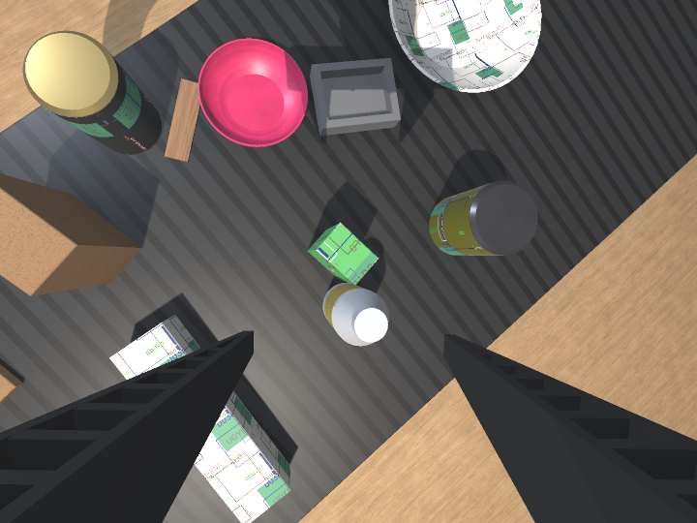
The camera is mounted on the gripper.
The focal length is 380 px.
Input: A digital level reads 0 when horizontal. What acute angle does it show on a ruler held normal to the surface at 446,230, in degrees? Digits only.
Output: 0
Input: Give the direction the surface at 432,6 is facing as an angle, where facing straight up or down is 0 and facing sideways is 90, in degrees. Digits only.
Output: 1
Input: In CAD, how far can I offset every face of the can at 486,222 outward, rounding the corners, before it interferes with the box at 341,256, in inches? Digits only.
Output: 3.8
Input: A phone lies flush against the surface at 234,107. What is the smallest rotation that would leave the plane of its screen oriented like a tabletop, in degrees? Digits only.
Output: 0
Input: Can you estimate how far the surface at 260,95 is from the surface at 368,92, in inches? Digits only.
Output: 4.9
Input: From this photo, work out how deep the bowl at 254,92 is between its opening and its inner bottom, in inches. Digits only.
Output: 1.0
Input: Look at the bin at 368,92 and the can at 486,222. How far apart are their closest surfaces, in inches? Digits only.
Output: 4.2
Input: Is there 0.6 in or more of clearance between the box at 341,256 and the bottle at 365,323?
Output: No.
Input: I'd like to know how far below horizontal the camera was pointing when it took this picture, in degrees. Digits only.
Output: 80
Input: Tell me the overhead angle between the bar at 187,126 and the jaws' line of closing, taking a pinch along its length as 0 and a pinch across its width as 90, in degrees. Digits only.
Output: 79
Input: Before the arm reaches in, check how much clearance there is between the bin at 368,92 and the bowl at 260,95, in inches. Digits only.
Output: 0.4
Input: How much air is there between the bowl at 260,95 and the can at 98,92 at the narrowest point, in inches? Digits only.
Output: 1.8
